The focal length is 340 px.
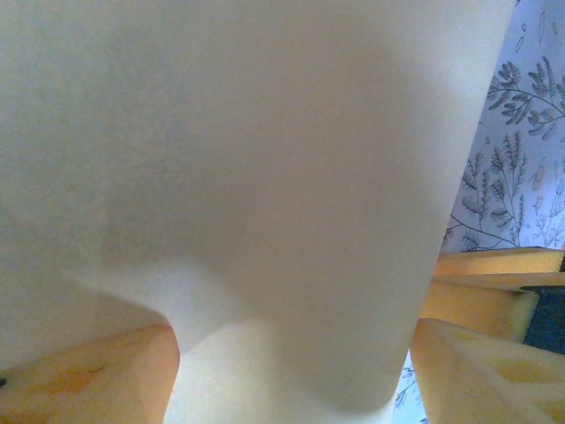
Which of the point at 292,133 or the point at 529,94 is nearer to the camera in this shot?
the point at 292,133

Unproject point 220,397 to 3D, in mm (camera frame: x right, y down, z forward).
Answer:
(-20, 56, 104)

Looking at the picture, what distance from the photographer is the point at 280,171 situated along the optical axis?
0.095 m

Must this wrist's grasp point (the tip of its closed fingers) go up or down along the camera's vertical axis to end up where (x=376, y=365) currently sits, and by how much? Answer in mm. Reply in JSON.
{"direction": "down", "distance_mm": 21}

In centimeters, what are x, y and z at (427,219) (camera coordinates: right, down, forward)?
(5.0, 0.2, 12.0)

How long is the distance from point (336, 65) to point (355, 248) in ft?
0.182

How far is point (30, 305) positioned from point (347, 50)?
0.100 meters

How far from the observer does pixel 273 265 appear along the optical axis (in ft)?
0.332

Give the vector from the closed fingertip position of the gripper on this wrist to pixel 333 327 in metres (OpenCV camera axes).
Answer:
(0.014, 0.004, 0.022)

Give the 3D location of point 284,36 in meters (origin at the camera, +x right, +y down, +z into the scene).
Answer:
(0.000, -0.045, 0.087)

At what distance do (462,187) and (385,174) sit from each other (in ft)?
0.214

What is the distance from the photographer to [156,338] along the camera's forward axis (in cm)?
8.4

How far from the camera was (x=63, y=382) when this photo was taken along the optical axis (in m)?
0.069

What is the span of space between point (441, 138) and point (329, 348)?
0.081m

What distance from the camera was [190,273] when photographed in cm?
9.0

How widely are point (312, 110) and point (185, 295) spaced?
6.1cm

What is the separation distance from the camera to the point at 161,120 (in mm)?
78

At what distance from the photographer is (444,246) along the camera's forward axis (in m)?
0.159

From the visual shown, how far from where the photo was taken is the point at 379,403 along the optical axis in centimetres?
12.8

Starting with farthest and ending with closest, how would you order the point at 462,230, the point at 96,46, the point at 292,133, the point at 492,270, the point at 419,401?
the point at 419,401
the point at 462,230
the point at 492,270
the point at 292,133
the point at 96,46

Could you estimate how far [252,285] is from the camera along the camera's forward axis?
0.099 metres

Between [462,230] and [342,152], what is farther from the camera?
[462,230]

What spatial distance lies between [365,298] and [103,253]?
0.267 ft

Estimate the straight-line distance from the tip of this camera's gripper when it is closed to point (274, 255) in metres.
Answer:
0.023

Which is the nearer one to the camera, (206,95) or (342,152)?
(206,95)

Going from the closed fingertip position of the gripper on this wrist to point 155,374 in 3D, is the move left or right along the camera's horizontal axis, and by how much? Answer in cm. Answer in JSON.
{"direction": "left", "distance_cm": 3.3}

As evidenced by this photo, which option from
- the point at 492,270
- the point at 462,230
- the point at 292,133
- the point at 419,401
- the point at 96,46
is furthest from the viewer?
the point at 419,401
